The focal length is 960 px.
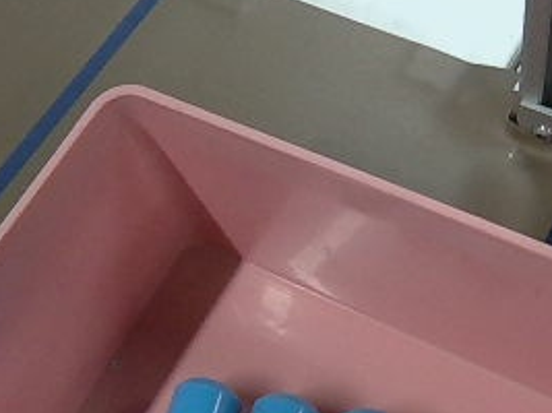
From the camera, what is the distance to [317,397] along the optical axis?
383 mm

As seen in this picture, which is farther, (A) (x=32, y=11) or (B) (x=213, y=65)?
(A) (x=32, y=11)

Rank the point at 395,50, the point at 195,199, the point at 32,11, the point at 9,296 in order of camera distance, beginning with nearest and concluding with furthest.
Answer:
the point at 9,296 → the point at 195,199 → the point at 395,50 → the point at 32,11

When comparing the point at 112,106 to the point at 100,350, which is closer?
the point at 112,106

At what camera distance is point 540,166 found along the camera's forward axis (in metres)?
0.418

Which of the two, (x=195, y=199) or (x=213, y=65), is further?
(x=213, y=65)

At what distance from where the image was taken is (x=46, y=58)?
505 mm

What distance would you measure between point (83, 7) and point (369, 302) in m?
0.243

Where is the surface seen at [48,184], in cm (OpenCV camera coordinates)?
(-7.8, -0.8, 33.5)

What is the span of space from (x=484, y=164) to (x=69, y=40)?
0.229 meters

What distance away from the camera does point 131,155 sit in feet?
1.209

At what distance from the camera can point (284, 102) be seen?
0.463 meters

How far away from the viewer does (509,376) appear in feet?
1.212

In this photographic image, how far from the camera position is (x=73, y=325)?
375 millimetres

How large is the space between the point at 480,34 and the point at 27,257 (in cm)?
31.2

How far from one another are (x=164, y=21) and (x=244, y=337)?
0.189 meters

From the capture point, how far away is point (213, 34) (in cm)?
49.3

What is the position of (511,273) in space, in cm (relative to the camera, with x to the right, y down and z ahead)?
(7.6, 2.2, 30.8)

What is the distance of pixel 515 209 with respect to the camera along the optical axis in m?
0.411

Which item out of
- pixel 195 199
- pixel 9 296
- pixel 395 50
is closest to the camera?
pixel 9 296

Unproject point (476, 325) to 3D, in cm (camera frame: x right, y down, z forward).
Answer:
(7.4, 4.4, 35.1)

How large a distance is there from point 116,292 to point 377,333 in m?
0.107

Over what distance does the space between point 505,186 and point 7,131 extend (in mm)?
246
